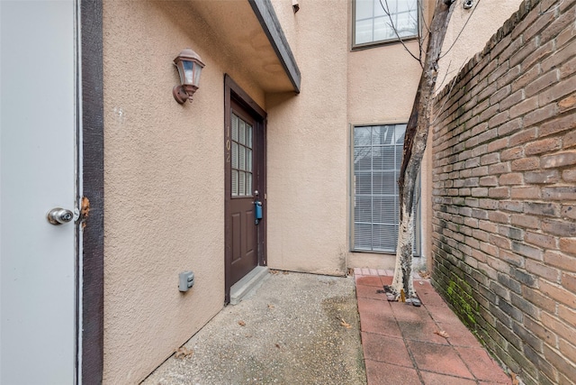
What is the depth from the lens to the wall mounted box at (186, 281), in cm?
184.3
